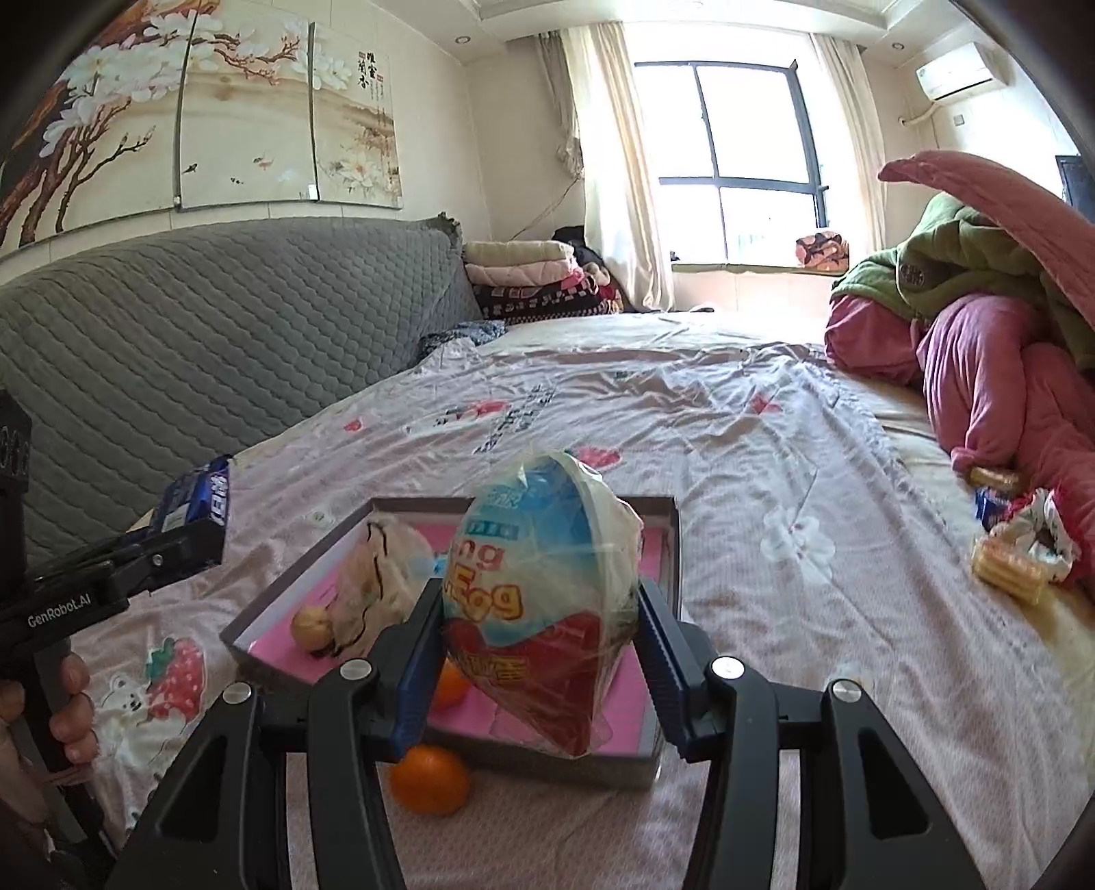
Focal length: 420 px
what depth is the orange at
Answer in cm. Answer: 14.6
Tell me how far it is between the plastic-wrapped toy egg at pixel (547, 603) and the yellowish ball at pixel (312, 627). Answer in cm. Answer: 23.9
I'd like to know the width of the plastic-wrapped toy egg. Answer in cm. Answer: 4.7
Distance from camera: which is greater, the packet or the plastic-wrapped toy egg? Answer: packet
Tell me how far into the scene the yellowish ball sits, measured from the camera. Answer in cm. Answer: 24.6
